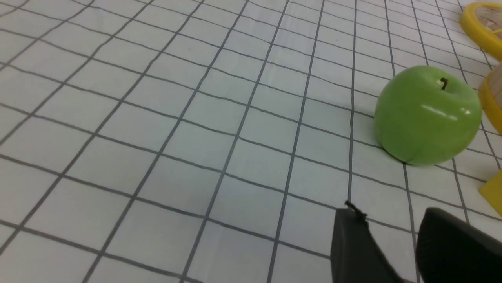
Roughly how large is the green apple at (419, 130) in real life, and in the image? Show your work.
Real span: about 7.7 cm
Endpoints: (404, 161), (448, 73)
Span in pixels = sqrt((448 - 404)^2 + (161 - 73)^2) = 98 px
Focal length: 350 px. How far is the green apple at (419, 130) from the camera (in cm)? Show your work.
Depth = focal length * real span / span in pixels = 350 * 7.7 / 98 = 27.5 cm
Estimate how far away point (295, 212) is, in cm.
24.9
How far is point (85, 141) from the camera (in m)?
0.252
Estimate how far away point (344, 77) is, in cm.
38.0
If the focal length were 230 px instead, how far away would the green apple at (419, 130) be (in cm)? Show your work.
Depth = focal length * real span / span in pixels = 230 * 7.7 / 98 = 18.1 cm
